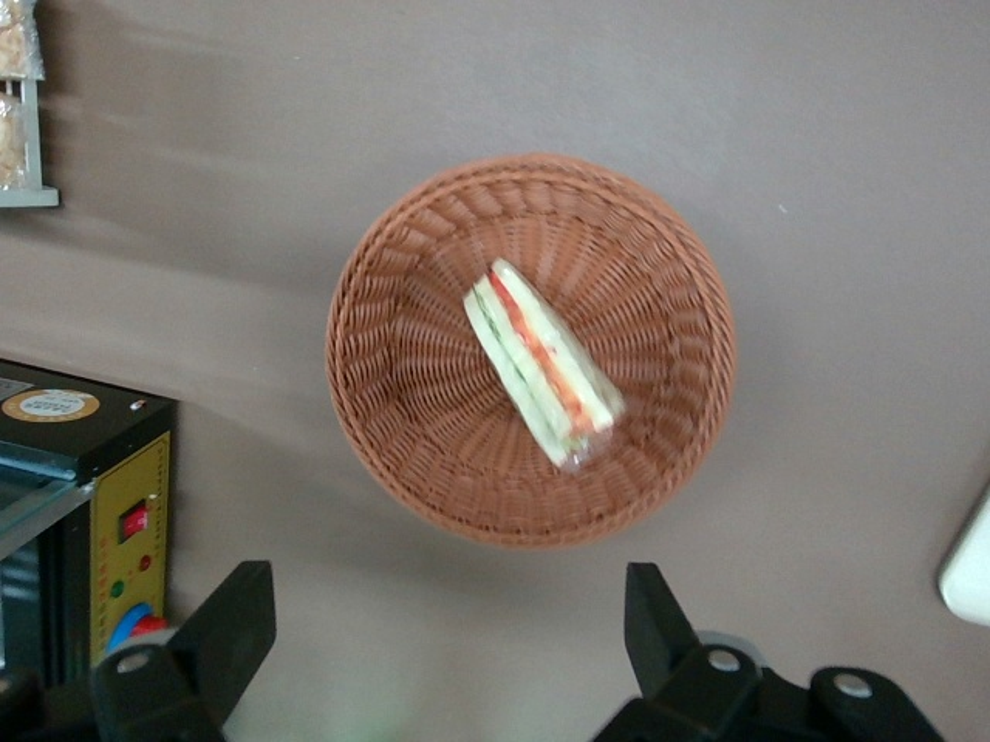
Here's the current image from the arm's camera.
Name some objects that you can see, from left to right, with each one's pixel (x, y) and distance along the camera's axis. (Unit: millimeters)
- gray rack: [33, 194]; 446 mm
- black and yellow machine: [85, 466]; 411 mm
- brown wicker basket: [418, 399]; 487 mm
- wrapped sandwich: [566, 404]; 368 mm

